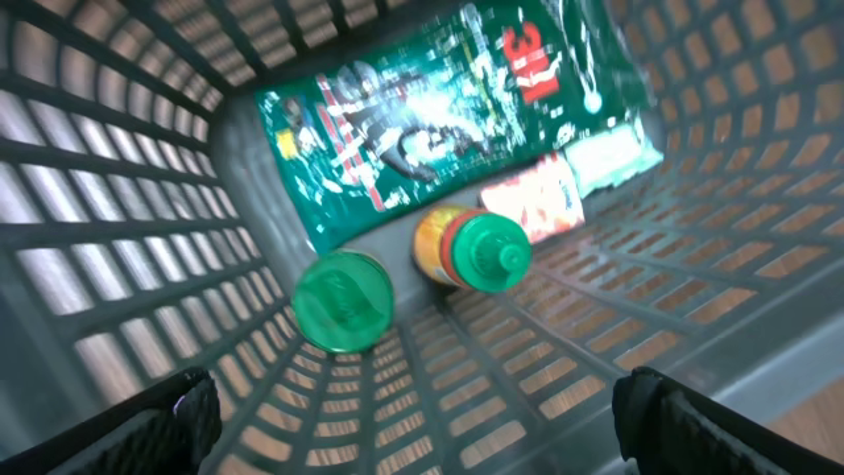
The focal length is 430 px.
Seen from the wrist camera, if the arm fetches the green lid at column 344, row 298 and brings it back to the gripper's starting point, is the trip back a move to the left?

no

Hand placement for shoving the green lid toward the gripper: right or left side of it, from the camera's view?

left

